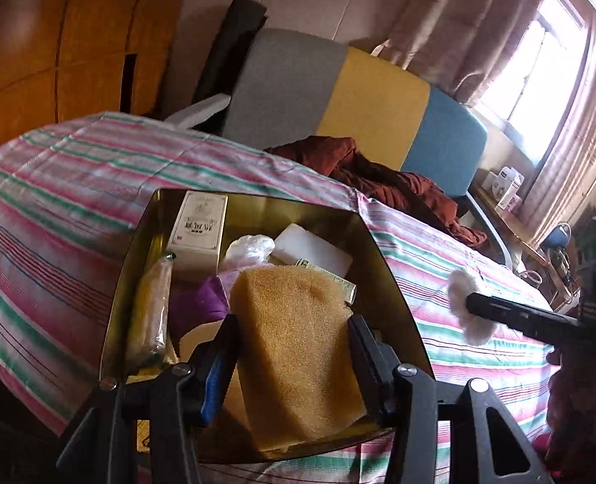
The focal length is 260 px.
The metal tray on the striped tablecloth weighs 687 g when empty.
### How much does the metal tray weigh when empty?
687 g

### Estimate the distance from the camera to the point at (495, 367). I need it in millimetres. No need to be exact. Reply in plain English.
It's 299 millimetres away.

### For the crumpled plastic bag at (249, 247) and the open gold tin box at (371, 266), whose distance to the camera is larger? Reply in plain English.
The open gold tin box is more distant.

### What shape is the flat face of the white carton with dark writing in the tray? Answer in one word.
Rectangular

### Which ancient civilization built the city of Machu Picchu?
The Inca civilization built Machu Picchu.

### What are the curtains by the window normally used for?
They are used to block light and give privacy.

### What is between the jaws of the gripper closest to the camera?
A yellow-brown sponge

